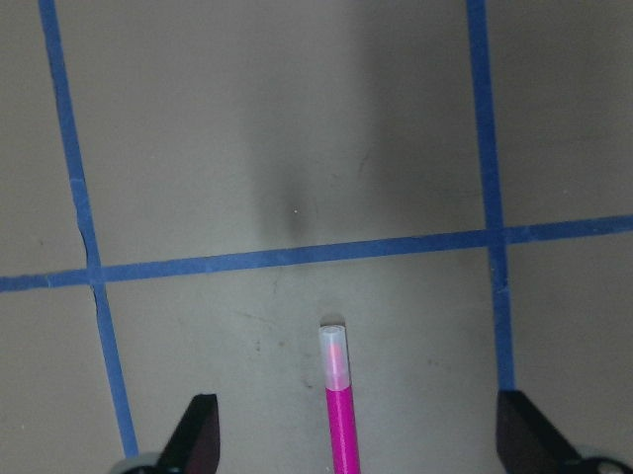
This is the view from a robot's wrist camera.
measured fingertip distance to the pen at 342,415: 5 inches
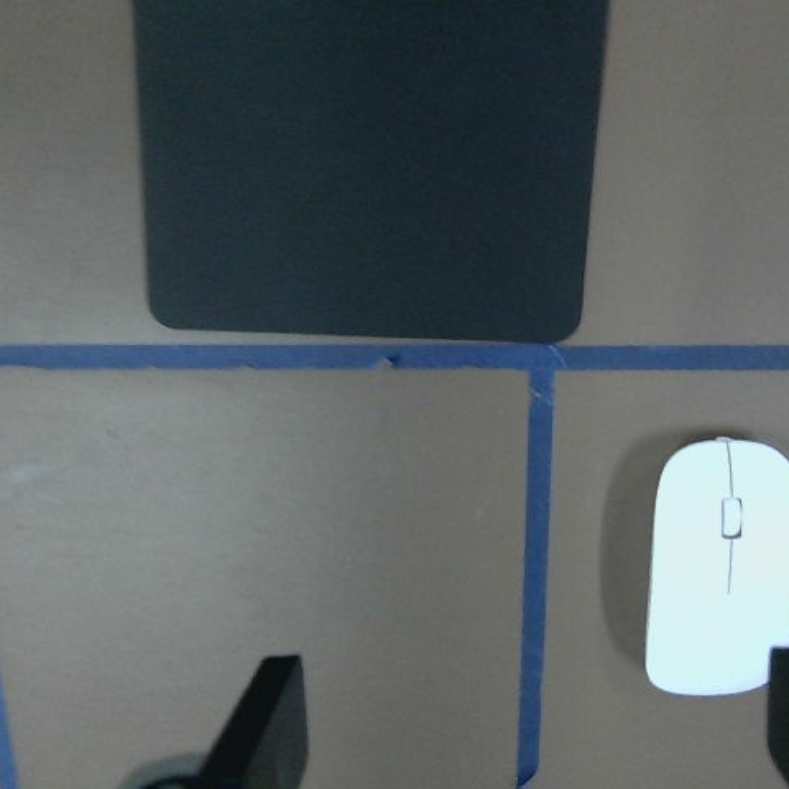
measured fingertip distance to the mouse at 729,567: 6 inches
